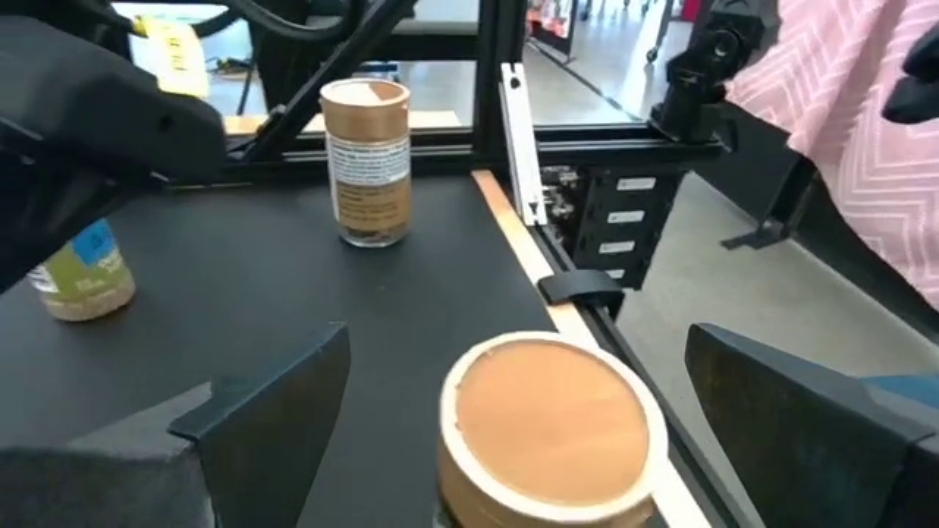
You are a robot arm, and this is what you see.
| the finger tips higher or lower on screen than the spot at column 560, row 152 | Lower. |
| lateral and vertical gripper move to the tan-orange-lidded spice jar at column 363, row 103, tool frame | Left by 82 mm; up by 51 mm. |
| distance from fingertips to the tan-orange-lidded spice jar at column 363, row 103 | 245 mm. |
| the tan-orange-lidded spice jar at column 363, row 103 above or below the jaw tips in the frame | Above. |
